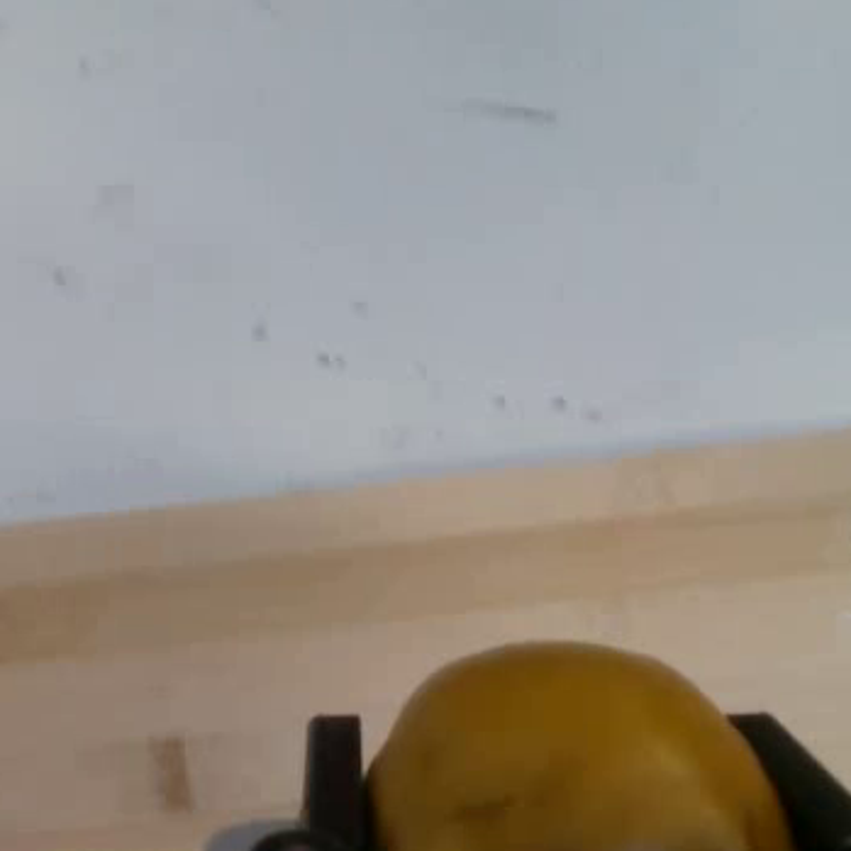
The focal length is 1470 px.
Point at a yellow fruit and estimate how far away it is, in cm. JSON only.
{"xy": [571, 805], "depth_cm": 14.7}
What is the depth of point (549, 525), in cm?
41.6
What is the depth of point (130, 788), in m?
0.381
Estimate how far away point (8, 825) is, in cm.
37.7
